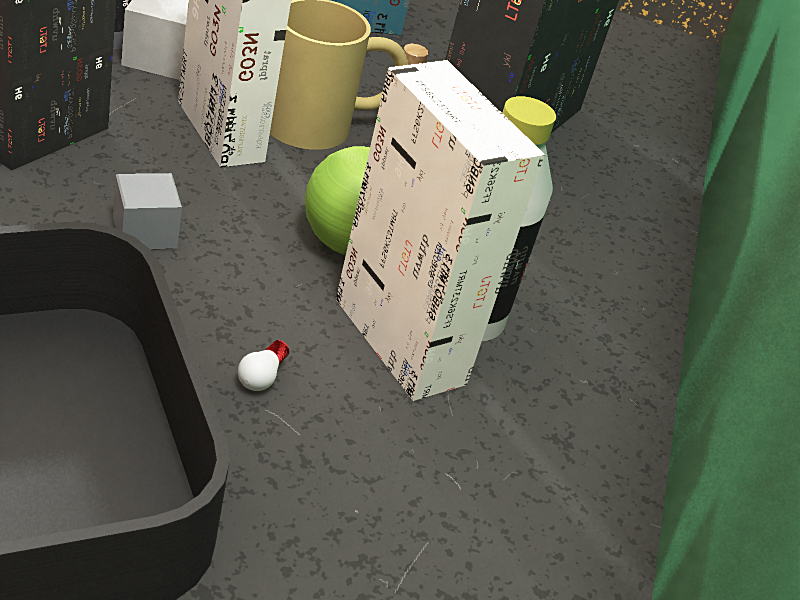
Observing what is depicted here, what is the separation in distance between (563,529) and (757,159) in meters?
0.28

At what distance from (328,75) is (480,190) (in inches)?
10.80

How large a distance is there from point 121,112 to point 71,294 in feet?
0.73

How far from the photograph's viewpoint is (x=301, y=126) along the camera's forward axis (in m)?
0.88

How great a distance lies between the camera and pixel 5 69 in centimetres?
75.4

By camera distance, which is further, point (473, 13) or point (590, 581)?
point (473, 13)

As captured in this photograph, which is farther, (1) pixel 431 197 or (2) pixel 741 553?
(1) pixel 431 197

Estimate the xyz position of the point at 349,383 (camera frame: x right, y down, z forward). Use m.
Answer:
(-0.030, 0.049, 0.713)

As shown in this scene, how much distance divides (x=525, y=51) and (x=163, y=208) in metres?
0.27

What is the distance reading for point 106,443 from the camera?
63.6cm

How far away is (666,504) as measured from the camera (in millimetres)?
683

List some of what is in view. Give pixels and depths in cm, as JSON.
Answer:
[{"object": "cube", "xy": [155, 36], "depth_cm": 90.7}, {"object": "bulb", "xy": [262, 366], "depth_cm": 67.9}]

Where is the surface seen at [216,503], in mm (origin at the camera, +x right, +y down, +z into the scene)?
(-85, 94, 558)

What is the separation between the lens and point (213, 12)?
814 millimetres

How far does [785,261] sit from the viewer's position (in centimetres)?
59.2

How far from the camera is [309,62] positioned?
0.85 m

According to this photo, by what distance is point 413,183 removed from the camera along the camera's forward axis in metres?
0.66

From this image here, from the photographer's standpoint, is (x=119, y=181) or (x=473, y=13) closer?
(x=119, y=181)
